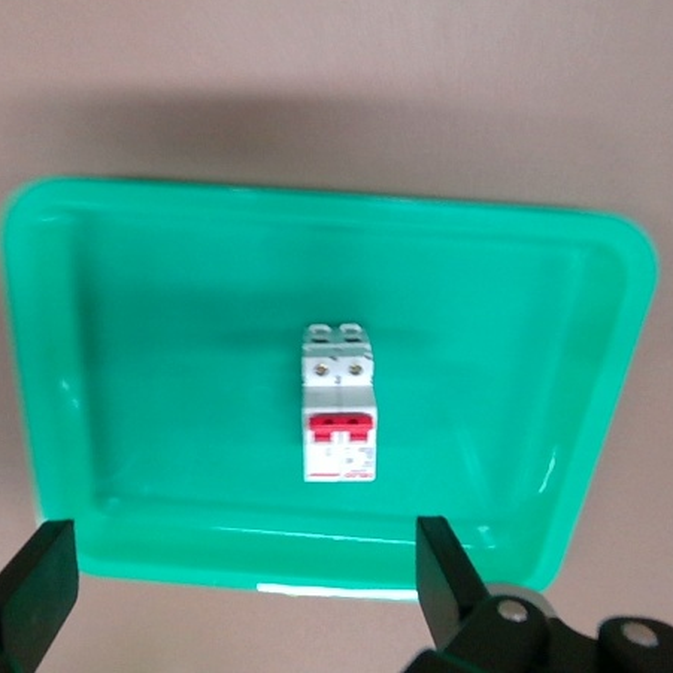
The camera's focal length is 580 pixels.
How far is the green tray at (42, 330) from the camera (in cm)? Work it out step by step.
Actual size ≈ 33.2 cm
Edges: (17, 374), (612, 413)
Apparent size = √((612 − 17)² + (413 − 374)²) = 596 px
Depth = focal length × actual size ÷ apparent size = 580 × 33.2 ÷ 596 = 32.3 cm
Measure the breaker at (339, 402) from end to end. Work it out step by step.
Actual size ≈ 8.5 cm
Edges: (339, 326), (339, 481)
Apparent size = 481 − 326 = 155 px
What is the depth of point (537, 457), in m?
0.35
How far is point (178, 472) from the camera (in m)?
0.38
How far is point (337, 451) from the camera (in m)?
0.29
